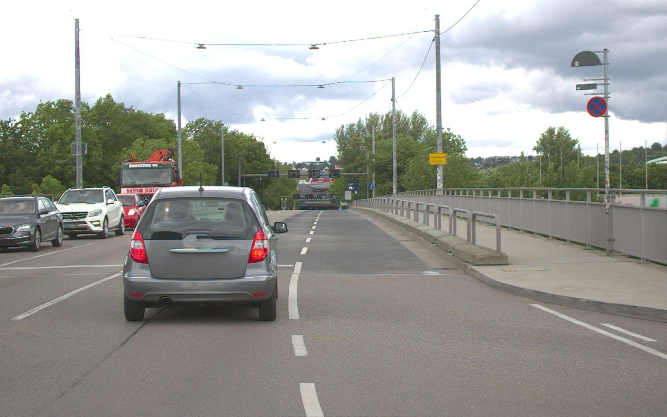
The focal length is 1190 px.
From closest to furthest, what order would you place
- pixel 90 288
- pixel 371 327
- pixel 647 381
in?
1. pixel 647 381
2. pixel 371 327
3. pixel 90 288

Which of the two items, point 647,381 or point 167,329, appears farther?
point 167,329

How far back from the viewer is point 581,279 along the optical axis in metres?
18.3

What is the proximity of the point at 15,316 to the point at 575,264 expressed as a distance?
36.3ft

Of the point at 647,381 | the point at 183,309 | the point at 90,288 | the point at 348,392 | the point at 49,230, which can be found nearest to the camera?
the point at 348,392

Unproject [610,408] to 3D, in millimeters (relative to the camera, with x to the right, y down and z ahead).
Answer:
(2058, 1498, 8786)

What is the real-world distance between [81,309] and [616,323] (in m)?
6.79

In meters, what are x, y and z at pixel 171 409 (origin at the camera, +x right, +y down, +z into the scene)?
(-1.16, 1.47, 8.61)

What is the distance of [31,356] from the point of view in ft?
36.9

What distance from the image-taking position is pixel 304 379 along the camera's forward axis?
997cm

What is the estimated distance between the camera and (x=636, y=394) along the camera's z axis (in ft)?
30.8

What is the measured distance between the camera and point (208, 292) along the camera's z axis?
12672 mm

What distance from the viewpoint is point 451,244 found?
28.2 m

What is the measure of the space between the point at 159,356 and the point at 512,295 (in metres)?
7.46

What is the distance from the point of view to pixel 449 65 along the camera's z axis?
65102 millimetres

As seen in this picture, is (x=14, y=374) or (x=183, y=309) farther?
(x=183, y=309)

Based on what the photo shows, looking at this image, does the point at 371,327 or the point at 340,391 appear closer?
the point at 340,391

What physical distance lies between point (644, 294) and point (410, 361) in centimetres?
604

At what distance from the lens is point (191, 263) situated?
12769 millimetres

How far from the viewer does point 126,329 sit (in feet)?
43.0

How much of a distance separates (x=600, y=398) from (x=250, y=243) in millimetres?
4722

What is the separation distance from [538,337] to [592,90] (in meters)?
11.7

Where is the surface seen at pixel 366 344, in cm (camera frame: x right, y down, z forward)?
(36, 142, 1213)
